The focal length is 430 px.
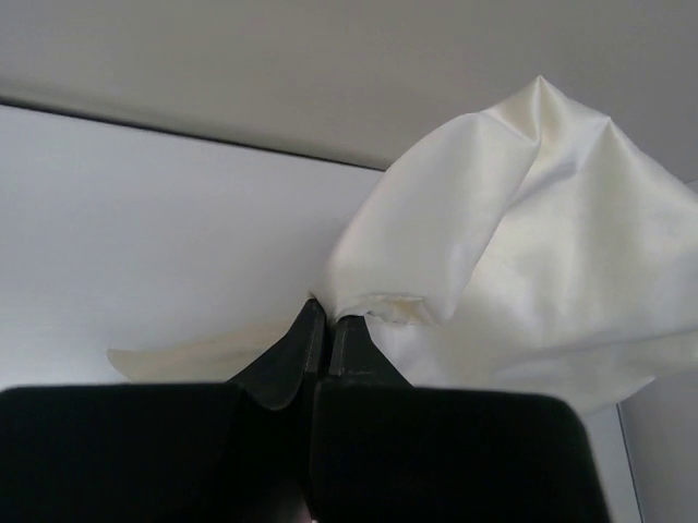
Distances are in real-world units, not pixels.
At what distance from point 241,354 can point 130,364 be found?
0.11 metres

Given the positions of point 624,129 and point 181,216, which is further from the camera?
point 624,129

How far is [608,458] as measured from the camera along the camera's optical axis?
72.6cm

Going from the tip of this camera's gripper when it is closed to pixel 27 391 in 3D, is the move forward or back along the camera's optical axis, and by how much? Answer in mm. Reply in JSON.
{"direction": "back", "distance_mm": 115}

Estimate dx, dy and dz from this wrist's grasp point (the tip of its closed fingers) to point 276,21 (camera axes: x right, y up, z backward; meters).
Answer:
(-0.053, 0.216, -0.197)

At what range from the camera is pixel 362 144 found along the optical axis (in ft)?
1.83

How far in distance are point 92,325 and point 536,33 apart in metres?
0.49

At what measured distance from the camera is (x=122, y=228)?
45.2 centimetres

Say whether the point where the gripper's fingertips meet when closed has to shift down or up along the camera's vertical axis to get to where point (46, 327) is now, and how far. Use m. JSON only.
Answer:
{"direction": "down", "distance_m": 0.042}

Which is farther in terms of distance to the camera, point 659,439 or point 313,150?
point 659,439

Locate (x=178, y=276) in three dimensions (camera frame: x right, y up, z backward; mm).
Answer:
(-186, -12, -467)

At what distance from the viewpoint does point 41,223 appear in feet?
1.37

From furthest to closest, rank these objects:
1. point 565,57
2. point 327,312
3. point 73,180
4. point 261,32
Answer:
point 73,180 > point 565,57 > point 261,32 > point 327,312

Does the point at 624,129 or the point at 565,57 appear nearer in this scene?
the point at 565,57

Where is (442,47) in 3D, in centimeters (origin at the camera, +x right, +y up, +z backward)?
(8.4, 19.7, -38.4)

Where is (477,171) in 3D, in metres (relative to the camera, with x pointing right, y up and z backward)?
(0.048, 0.035, -0.159)

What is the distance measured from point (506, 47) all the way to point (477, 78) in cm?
4.8

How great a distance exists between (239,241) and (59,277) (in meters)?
0.18

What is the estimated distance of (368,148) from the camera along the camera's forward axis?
1.879ft

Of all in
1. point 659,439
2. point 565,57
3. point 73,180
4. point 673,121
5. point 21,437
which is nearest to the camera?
point 21,437

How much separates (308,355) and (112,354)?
398 mm

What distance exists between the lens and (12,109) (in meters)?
0.43

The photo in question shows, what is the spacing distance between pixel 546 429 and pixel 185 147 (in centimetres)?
53.8

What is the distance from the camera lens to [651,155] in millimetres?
622

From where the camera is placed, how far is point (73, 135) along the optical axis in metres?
0.45

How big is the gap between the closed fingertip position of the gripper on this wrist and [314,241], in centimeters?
41.0

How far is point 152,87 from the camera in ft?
1.40
